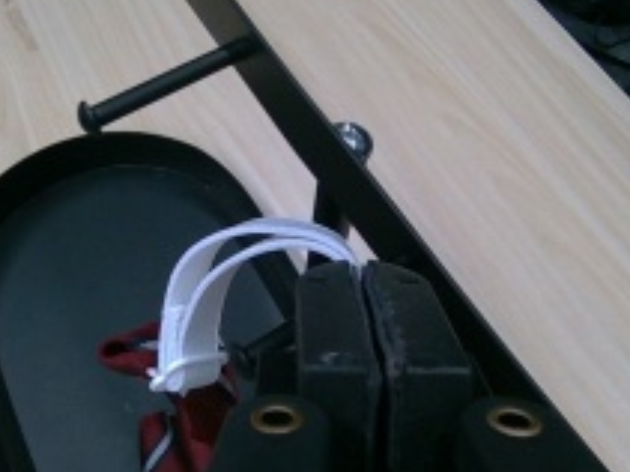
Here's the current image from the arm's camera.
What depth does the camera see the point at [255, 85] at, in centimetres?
Approximately 16 centimetres.
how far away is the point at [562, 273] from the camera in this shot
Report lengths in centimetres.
The depth is 35 centimetres.
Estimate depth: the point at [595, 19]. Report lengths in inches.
Maybe 54 inches.
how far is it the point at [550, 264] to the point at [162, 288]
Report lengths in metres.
It's about 0.20 metres.
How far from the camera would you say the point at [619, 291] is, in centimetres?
It's 35 centimetres away.
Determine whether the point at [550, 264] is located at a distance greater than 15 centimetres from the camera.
yes
